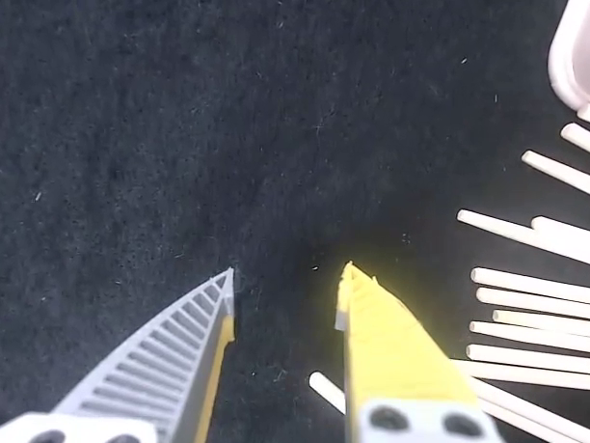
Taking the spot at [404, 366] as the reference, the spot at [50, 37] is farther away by 55 mm.
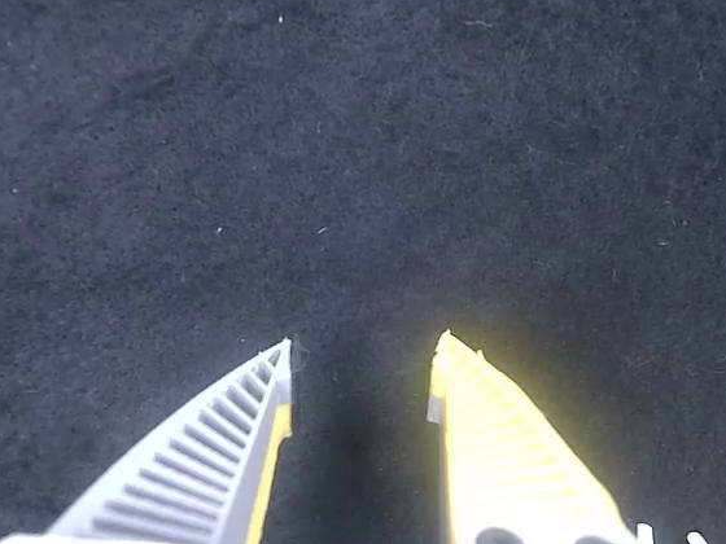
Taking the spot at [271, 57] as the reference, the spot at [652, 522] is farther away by 26 mm.
